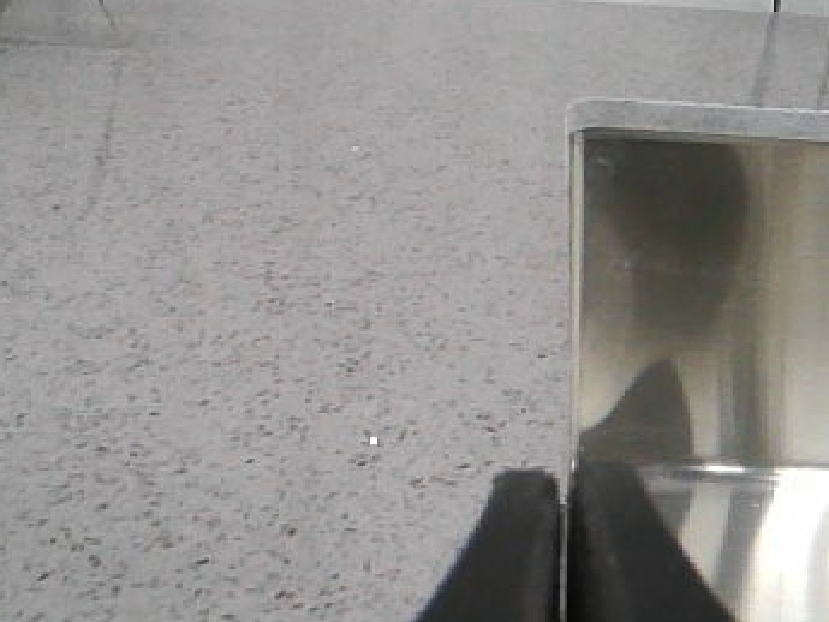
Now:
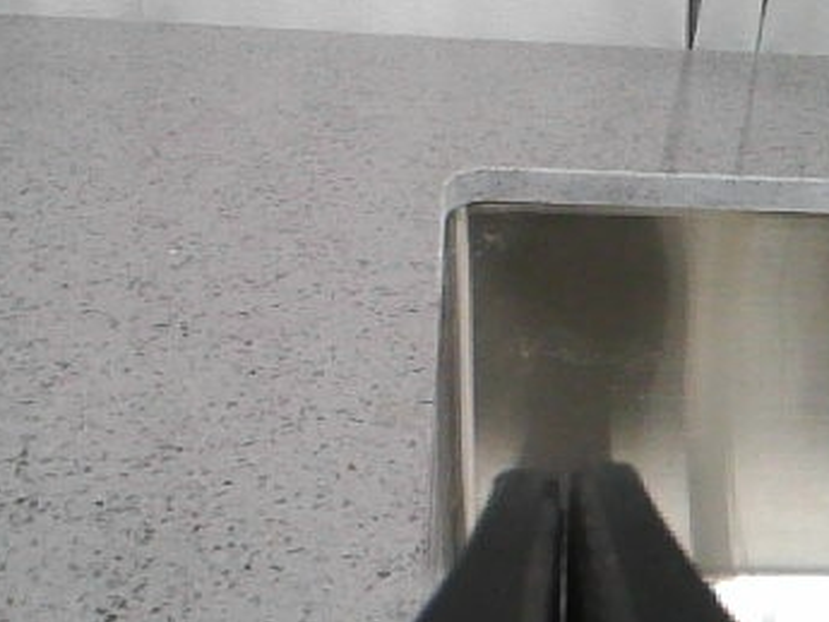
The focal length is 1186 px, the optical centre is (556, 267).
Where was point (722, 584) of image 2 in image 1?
[792, 477]
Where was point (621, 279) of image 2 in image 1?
[712, 198]
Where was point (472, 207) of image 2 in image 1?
[587, 132]
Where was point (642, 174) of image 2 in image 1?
[734, 106]
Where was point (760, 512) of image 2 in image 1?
[828, 414]
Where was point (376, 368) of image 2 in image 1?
[522, 232]
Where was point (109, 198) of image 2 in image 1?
[296, 111]
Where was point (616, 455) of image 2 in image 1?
[703, 355]
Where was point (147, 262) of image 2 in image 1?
[334, 156]
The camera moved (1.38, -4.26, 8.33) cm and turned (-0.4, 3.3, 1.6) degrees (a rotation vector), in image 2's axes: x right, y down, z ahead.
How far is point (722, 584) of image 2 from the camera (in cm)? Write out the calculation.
Match in image 1: (792, 477)
Lens distortion: small
Corrected for the turn = (792, 477) rotated by (0.4, -3.3, -1.6) degrees = (727, 461)
Parallax in y = 461 - 584 = -123 px
Pixels from centre = 461 - 267 = 194 px
Depth = (focal length × move down - pixels from centre × move ahead) / parallax = (1186 × (-4.26) - 194 × 8.33) / (-123) = (-5052.36 - 1616.02) / (-123) = -6668.38 / (-123) = 54.2 cm
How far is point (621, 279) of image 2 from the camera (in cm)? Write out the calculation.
Match in image 1: (712, 198)
Lens distortion: small
Corrected for the turn = (712, 198) rotated by (0.4, -3.3, -1.6) degrees = (641, 187)
Parallax in y = 187 - 279 = -92 px
Pixels from centre = 187 - 267 = -80 px
Depth = (focal length × move down - pixels from centre × move ahead) / parallax = (1186 × (-4.26) - (-80) × 8.33) / (-92) = (-5052.36 - (-666.4)) / (-92) = -4385.96 / (-92) = 47.7 cm
